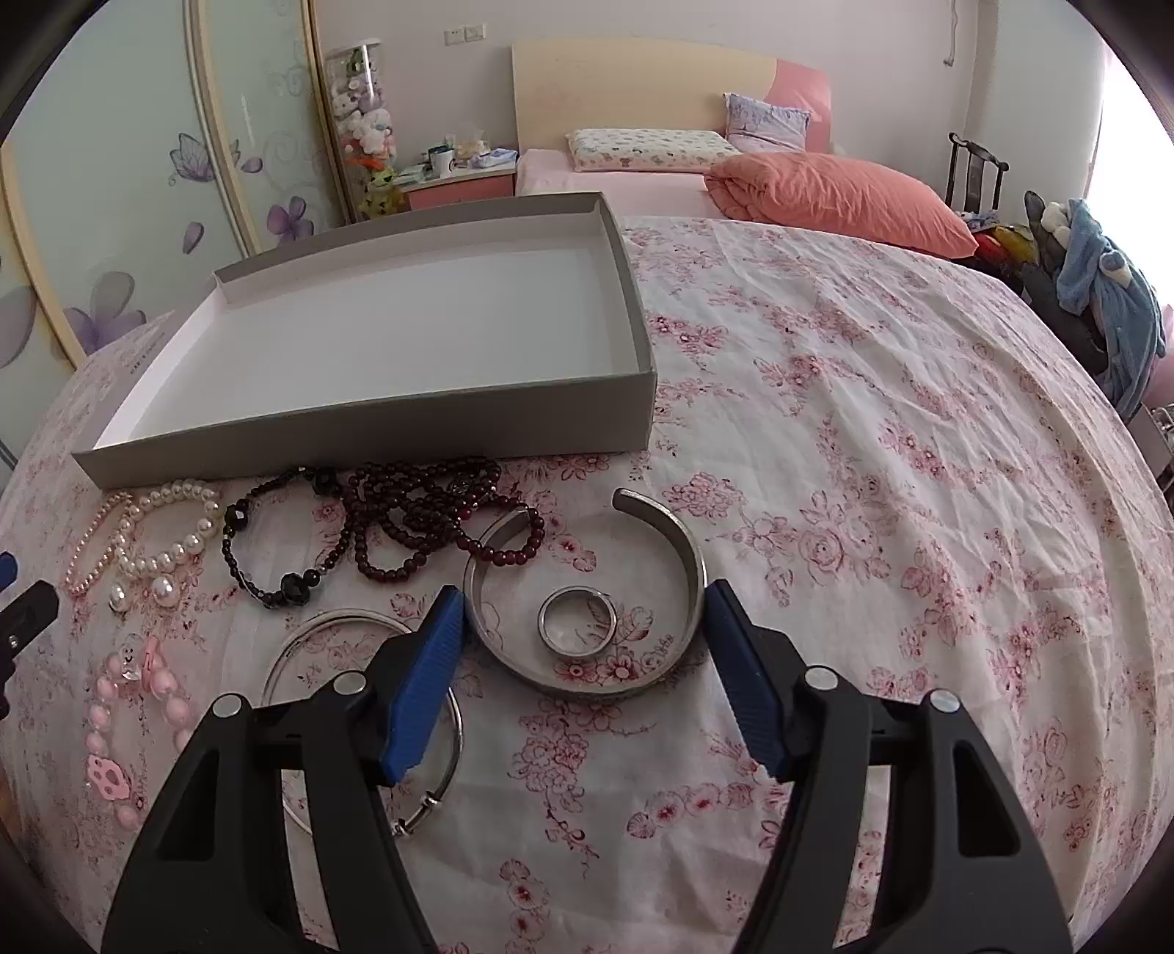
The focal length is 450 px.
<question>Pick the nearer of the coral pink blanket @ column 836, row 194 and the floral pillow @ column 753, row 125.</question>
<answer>the coral pink blanket</answer>
